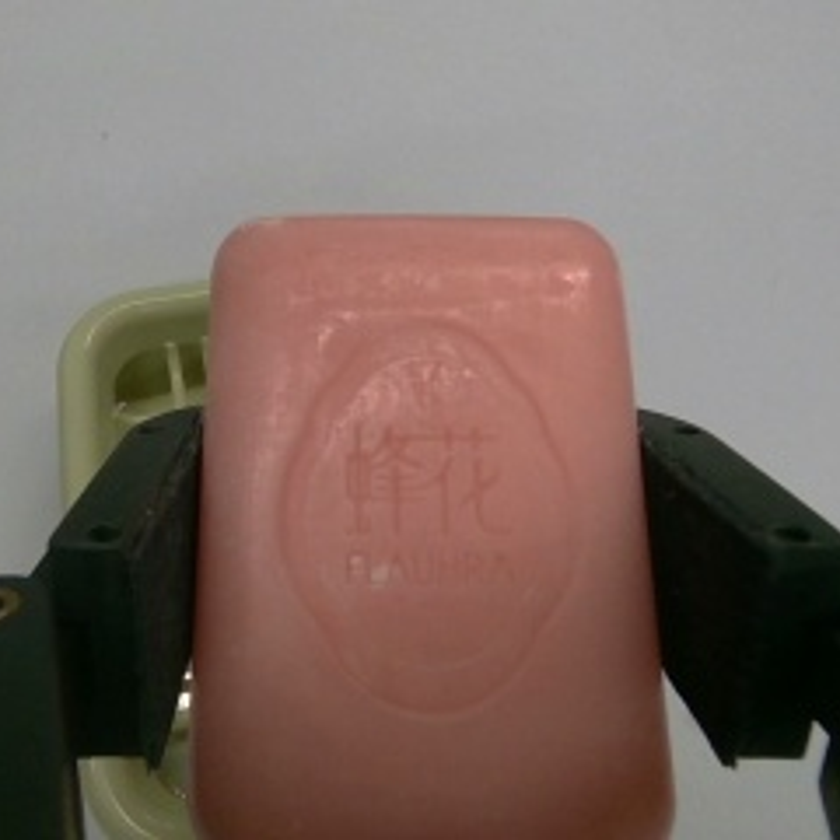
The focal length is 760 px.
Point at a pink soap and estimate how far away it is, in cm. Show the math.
Location: (428, 701)
Edges: (204, 528), (642, 528)
Size in pixels = 642 - 204 = 438 px
Real size ≈ 4.8 cm
Distance from the camera = focal length × real size / size in pixels = 760 × 4.8 / 438 = 8.3 cm
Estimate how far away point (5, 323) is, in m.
0.211
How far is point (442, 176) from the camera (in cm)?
23.8
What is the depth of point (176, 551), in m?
0.079
